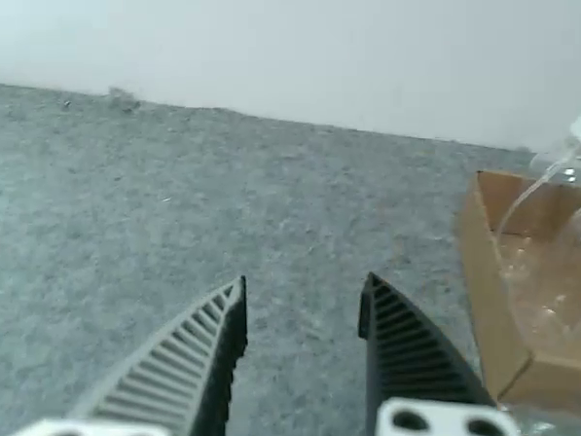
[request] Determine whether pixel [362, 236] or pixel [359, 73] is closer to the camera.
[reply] pixel [362, 236]
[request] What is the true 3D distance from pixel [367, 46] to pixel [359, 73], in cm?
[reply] 2.6
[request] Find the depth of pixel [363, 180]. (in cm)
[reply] 38.9
